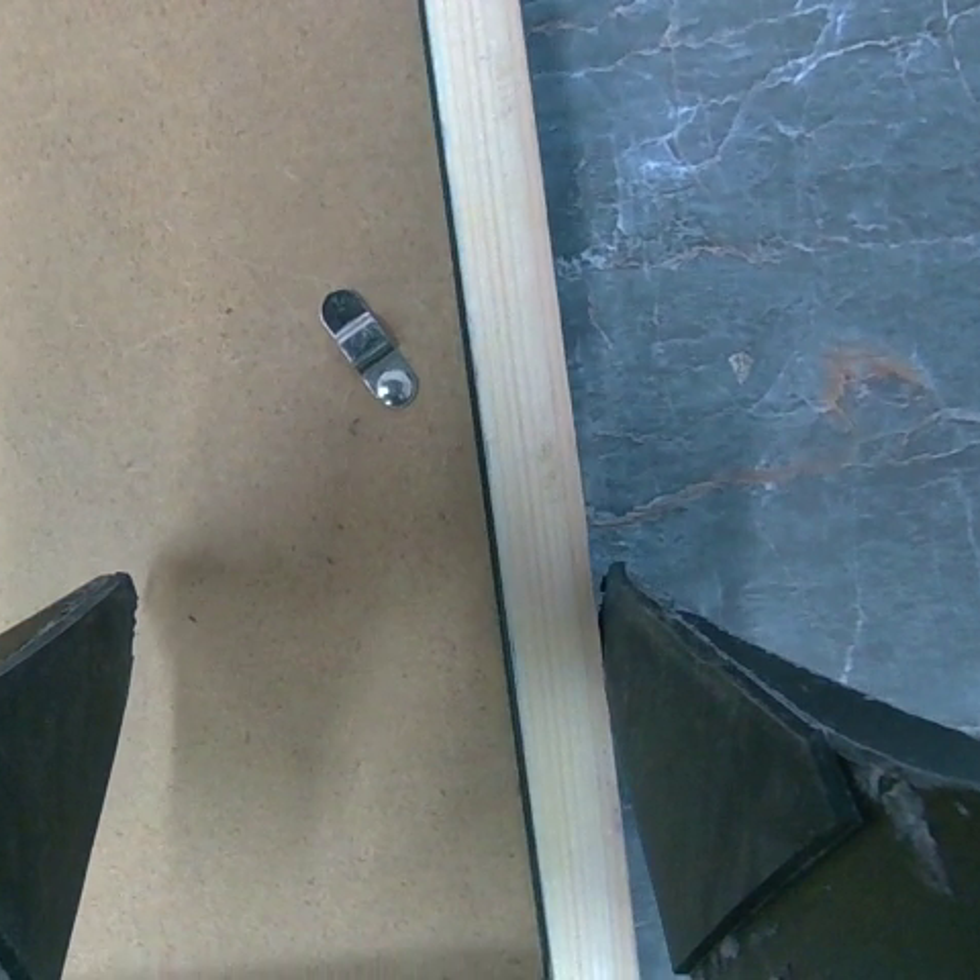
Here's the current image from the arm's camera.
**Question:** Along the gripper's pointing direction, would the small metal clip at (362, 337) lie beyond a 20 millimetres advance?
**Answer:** Yes.

